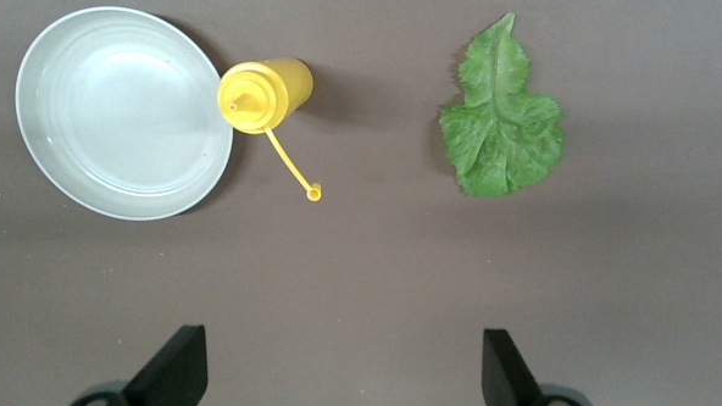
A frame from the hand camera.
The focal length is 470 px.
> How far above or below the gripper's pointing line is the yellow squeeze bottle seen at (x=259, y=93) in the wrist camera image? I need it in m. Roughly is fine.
0.09 m up.
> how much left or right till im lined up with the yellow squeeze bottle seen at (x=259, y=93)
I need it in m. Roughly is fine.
0.06 m to the left.
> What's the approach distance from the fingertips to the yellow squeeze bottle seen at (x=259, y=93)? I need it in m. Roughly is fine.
0.15 m.
